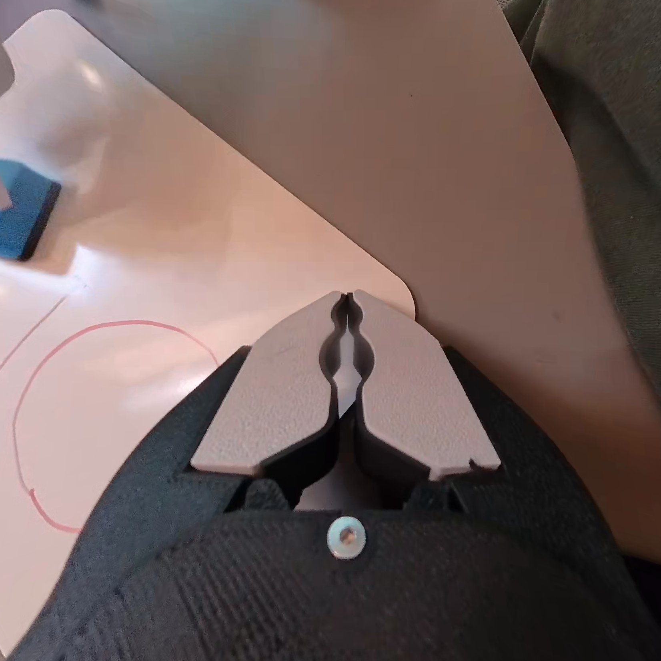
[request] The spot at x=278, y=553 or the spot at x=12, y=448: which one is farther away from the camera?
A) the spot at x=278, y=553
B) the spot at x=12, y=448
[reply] B
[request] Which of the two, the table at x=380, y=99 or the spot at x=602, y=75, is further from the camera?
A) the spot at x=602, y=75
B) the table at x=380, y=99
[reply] B
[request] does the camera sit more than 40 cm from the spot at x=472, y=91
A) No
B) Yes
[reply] A
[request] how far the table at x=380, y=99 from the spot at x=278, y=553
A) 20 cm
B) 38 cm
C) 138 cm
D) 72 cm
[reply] A
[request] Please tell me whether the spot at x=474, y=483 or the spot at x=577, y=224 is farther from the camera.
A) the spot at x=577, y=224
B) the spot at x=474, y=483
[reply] A
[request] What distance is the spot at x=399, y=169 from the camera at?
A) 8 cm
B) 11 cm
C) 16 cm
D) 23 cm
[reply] C
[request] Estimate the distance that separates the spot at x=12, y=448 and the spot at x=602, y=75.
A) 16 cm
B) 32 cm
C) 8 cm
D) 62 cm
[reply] B
